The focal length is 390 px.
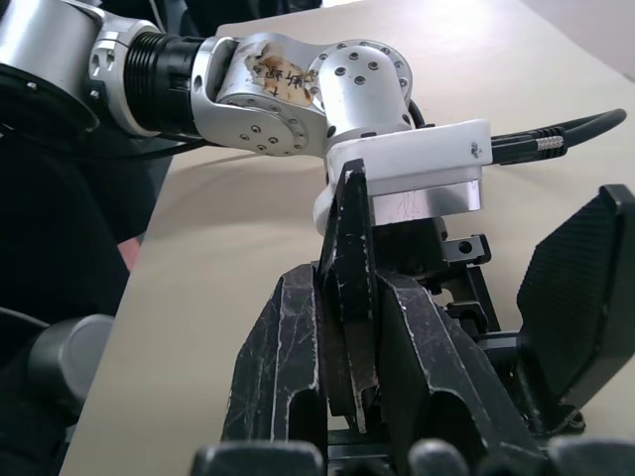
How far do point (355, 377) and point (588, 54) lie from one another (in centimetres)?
35.3

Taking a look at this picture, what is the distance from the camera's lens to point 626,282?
0.07 metres

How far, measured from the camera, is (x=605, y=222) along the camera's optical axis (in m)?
0.07

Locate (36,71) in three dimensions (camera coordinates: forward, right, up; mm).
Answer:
(199, -148, 86)

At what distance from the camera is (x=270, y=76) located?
0.21 metres

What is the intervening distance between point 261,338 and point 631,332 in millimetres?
71

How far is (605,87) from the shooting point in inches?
10.73

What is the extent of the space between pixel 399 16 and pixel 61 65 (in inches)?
14.07

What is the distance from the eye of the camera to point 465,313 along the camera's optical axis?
133 millimetres

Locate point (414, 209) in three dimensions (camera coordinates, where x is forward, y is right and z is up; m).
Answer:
(0.122, 0.030, 0.008)

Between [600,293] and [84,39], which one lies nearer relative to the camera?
[600,293]

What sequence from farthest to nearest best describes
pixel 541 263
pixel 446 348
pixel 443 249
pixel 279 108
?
pixel 279 108 → pixel 443 249 → pixel 541 263 → pixel 446 348

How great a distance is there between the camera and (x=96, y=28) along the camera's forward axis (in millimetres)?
223

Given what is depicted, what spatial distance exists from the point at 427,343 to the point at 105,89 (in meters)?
0.23

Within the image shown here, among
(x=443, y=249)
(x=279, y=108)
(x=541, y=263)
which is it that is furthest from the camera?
(x=279, y=108)

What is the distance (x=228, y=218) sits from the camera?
0.26 meters

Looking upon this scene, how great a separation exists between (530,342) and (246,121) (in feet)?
0.58

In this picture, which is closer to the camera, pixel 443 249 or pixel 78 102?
pixel 443 249

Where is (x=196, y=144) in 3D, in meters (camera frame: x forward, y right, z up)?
(0.272, -0.086, 0.065)

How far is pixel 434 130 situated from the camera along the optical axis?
11.6cm

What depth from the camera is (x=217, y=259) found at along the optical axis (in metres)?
0.24

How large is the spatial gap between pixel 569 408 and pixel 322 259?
0.07 meters
